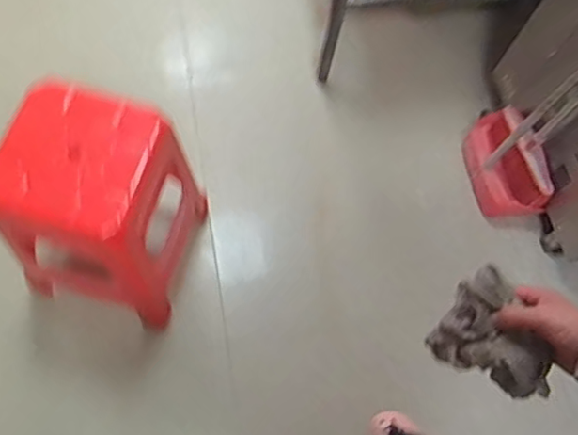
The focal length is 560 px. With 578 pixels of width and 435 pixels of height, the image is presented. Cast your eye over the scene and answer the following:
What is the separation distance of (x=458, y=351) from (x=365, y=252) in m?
1.042

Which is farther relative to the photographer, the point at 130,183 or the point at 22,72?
the point at 22,72

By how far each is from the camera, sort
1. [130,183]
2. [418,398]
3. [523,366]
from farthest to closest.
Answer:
[418,398] > [130,183] > [523,366]

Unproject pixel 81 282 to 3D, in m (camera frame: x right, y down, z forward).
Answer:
(-0.465, 0.146, 1.233)

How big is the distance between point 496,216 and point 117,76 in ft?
3.799

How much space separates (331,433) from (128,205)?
794 mm

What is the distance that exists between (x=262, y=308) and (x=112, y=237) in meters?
0.622

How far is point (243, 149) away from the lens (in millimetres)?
1648

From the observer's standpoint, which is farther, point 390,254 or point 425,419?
point 390,254

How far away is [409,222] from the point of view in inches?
64.06

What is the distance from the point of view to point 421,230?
63.68 inches

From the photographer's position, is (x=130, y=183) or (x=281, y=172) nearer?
(x=130, y=183)

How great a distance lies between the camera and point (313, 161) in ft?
5.459

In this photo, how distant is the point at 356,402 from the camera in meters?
1.458

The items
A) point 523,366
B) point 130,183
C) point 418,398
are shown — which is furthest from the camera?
point 418,398

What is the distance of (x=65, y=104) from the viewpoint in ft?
3.324

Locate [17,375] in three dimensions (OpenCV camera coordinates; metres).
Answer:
(-0.736, 0.427, 1.483)

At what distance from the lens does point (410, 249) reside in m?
1.612

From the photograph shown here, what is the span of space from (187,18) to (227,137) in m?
0.398

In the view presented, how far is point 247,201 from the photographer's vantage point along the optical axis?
5.259ft

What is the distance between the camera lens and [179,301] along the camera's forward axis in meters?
1.399

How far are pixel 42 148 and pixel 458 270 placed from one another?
111.2cm

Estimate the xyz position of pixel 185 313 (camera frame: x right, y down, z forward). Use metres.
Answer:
(-0.260, 0.240, 1.401)
